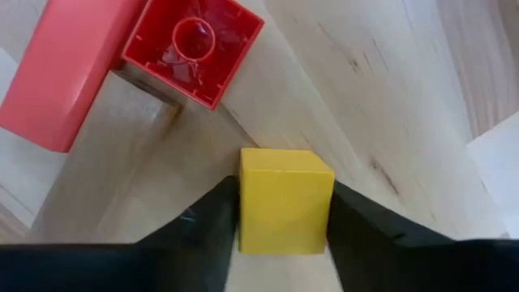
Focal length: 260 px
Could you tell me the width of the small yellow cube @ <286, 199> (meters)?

approximately 0.030 m

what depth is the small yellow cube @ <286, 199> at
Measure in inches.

approximately 3.4 in

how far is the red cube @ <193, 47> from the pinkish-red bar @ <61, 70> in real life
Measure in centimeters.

approximately 4.5 cm

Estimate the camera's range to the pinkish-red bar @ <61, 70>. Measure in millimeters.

approximately 85 mm

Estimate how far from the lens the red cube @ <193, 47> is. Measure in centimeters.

approximately 8.1 cm

